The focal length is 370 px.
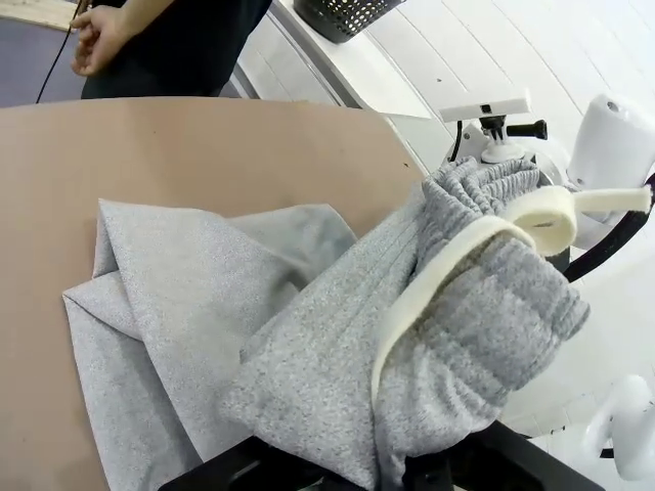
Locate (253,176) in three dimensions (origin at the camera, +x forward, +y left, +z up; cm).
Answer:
(35.7, 7.2, 7.3)

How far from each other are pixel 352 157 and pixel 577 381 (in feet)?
6.063

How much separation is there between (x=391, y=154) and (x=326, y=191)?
27.5cm

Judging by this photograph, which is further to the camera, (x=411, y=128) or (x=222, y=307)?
(x=411, y=128)

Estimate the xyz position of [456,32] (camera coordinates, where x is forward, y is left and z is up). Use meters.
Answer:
(1.402, -0.592, 0.988)

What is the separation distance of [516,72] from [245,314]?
1641 mm

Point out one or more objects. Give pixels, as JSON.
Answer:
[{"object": "white drawstring", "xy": [446, 260]}]

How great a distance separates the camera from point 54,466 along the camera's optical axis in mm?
129

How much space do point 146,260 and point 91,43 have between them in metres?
0.411

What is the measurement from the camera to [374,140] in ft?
2.097

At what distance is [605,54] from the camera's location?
44.34 inches

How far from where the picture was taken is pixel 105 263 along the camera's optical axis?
0.210 m

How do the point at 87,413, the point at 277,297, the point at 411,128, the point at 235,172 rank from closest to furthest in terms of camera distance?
the point at 87,413
the point at 277,297
the point at 235,172
the point at 411,128

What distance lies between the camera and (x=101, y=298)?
0.198m

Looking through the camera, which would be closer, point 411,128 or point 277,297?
point 277,297

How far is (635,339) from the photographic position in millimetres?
1346

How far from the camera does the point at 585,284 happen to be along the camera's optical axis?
1.445 meters

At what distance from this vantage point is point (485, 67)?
1.404 meters
